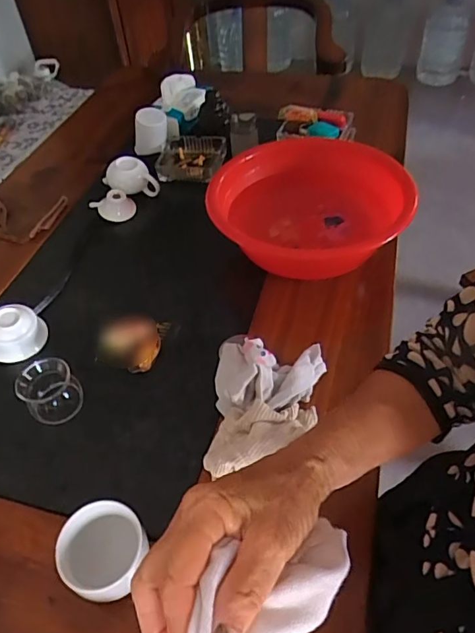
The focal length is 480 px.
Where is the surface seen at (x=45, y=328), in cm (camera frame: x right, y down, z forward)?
(-27.3, 1.7, 68.8)

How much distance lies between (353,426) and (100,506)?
0.885 ft

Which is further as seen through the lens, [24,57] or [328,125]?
[24,57]

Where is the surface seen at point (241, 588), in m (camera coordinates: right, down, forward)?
(0.002, 0.130, 0.234)

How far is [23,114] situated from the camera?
1440 mm

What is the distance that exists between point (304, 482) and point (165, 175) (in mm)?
769

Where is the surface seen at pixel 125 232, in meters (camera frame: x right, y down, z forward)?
(-0.201, -0.152, 0.865)

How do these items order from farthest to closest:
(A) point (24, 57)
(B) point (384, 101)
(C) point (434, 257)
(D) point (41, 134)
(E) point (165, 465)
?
(A) point (24, 57)
(C) point (434, 257)
(D) point (41, 134)
(B) point (384, 101)
(E) point (165, 465)

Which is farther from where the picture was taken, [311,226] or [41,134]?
[41,134]

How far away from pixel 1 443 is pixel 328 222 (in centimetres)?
55.1

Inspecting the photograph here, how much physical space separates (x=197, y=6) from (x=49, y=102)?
62.2 cm

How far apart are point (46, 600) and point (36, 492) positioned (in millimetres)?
110

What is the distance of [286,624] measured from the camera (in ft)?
0.782

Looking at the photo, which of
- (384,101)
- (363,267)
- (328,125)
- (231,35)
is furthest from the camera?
(231,35)

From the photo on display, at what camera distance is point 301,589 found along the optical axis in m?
0.245

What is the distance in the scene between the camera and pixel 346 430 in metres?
0.312

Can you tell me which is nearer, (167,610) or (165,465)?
(167,610)

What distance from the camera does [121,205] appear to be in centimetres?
85.0

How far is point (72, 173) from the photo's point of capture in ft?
3.197

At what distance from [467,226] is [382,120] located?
0.959 m

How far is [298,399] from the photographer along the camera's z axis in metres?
0.564

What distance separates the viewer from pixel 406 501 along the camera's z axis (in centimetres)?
43.5

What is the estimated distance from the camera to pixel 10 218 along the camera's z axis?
2.747ft
